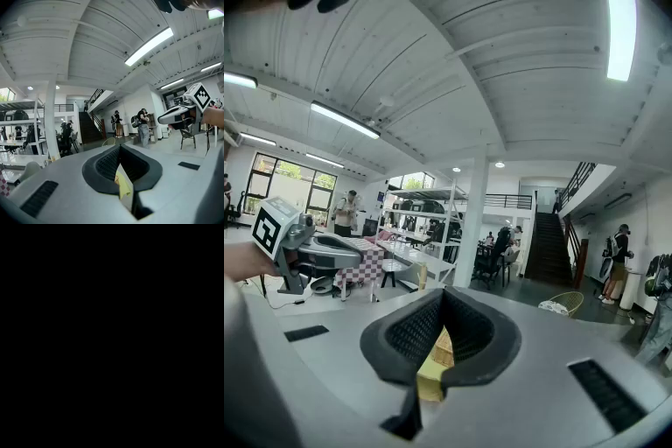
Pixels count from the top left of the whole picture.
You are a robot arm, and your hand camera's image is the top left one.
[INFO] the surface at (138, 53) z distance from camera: 1004 millimeters
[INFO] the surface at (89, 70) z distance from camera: 1864 millimeters
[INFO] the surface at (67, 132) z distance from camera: 1894 millimeters
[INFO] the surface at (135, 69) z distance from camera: 1947 millimeters
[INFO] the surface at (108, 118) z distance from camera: 5843 millimeters
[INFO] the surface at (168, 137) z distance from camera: 2331 millimeters
